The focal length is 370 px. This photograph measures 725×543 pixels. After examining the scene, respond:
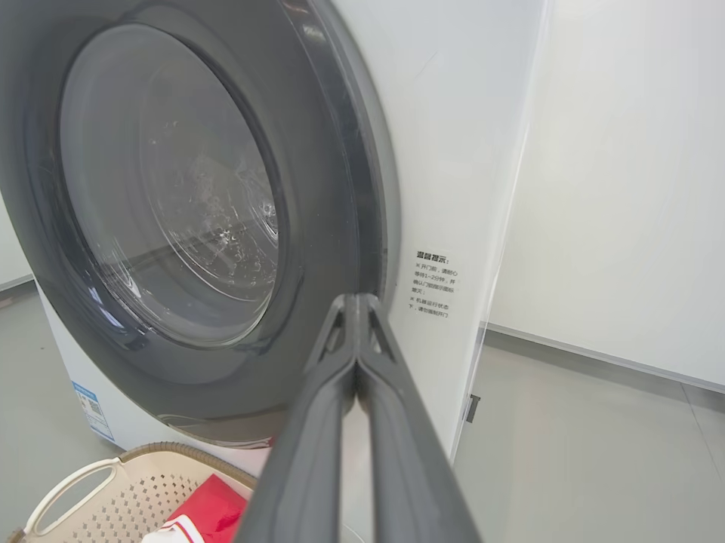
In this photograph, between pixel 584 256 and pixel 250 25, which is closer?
pixel 250 25

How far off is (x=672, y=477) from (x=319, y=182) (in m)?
0.860

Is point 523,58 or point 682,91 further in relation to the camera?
point 682,91

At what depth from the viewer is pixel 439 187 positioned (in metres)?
0.261

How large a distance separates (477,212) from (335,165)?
0.101 meters

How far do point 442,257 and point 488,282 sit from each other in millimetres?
37

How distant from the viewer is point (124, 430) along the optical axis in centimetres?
55.6

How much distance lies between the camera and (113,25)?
28.0 cm

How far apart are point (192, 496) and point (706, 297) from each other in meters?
1.001

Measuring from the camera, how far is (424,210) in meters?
0.269

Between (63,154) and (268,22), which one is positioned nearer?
(268,22)

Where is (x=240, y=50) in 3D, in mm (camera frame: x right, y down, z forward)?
(-73, -131, 226)

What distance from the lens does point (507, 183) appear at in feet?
0.814

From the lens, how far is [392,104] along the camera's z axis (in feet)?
0.840

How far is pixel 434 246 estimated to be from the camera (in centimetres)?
27.4

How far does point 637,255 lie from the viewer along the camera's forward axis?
0.797m

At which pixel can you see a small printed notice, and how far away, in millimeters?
[436,285], 282 millimeters

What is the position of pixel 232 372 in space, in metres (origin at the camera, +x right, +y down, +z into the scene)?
(-0.120, 0.093, 0.330)
